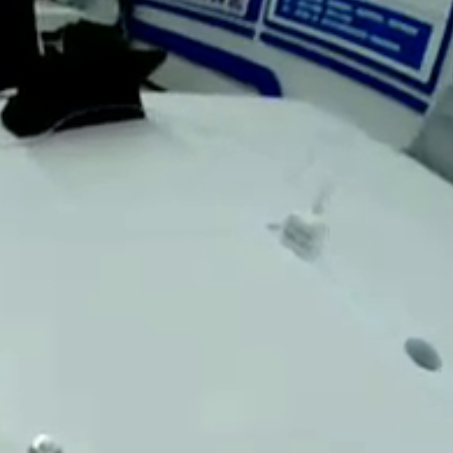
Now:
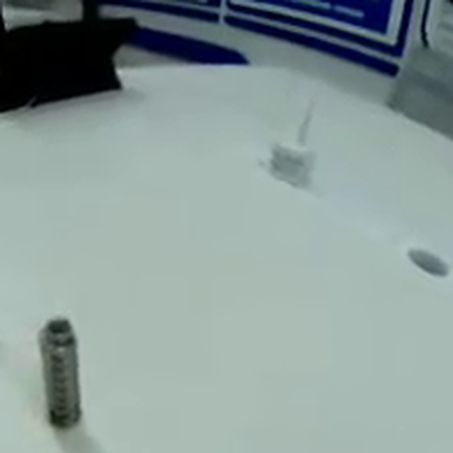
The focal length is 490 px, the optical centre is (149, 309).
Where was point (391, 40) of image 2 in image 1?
[424, 77]
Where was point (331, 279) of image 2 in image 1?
[321, 372]
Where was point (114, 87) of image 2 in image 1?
[139, 116]
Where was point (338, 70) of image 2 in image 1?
[367, 101]
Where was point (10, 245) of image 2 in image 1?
[13, 306]
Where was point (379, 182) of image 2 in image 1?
[389, 254]
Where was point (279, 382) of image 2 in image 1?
out of view
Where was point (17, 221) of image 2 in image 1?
[23, 278]
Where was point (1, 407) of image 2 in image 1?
out of view
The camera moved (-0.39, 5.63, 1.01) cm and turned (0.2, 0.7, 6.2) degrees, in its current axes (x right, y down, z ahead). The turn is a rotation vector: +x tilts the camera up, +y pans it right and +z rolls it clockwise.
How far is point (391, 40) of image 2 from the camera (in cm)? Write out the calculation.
Same point in image 1: (424, 77)
Lens distortion: too large to triangulate
Depth ≈ 177.0 cm
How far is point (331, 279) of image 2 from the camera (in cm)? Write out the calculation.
Same point in image 1: (321, 372)
Lens distortion: too large to triangulate
Depth ≈ 34.1 cm
